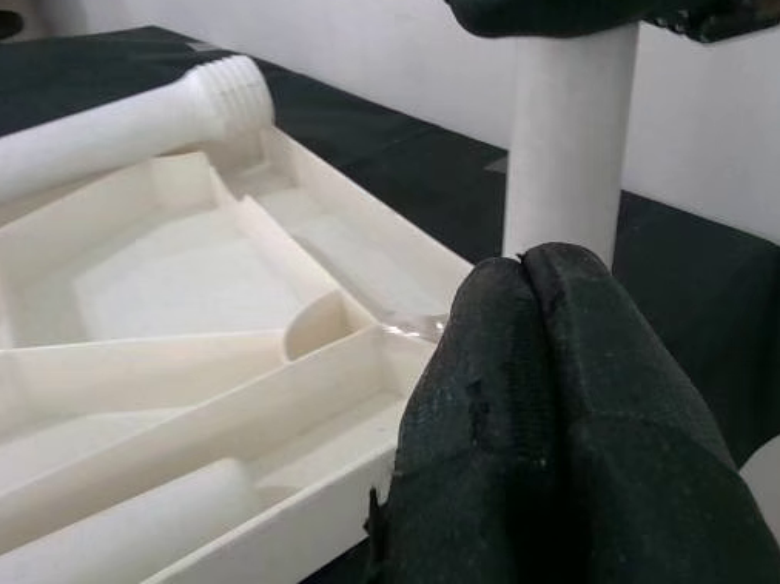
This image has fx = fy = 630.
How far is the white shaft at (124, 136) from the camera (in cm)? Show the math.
Physical size ≈ 3.6 cm
Endpoints: (114, 103), (132, 162)
Apparent size = √((132 − 114)² + (162 − 103)²) = 62 px
Depth = focal length × physical size / apparent size = 630 × 3.6 / 62 = 36.6 cm
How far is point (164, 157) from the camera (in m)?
0.388
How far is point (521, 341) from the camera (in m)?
0.070
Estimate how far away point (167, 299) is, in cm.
31.3
